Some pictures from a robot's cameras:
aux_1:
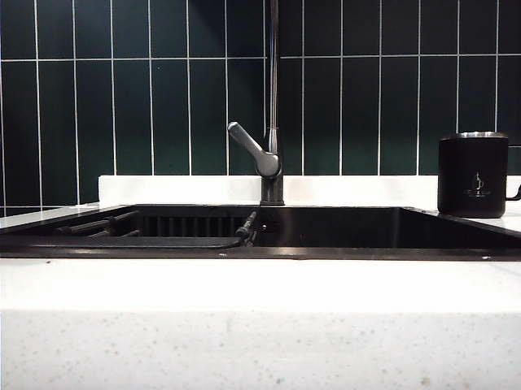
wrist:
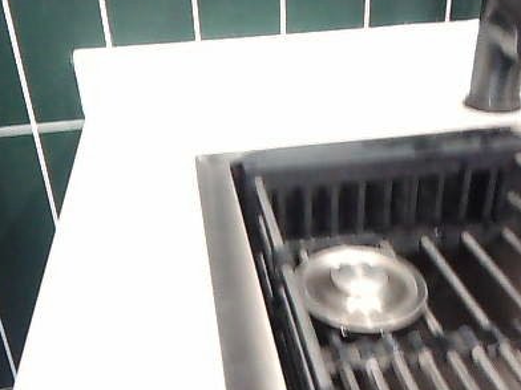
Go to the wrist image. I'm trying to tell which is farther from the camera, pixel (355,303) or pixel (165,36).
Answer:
Pixel (165,36).
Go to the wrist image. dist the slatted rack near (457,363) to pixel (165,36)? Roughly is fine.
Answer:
36 centimetres.
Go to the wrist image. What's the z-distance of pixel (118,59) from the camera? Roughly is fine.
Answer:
53 centimetres.
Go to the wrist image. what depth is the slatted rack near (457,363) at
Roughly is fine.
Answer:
35 centimetres.
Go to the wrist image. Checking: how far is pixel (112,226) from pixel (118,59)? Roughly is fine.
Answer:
21 centimetres.
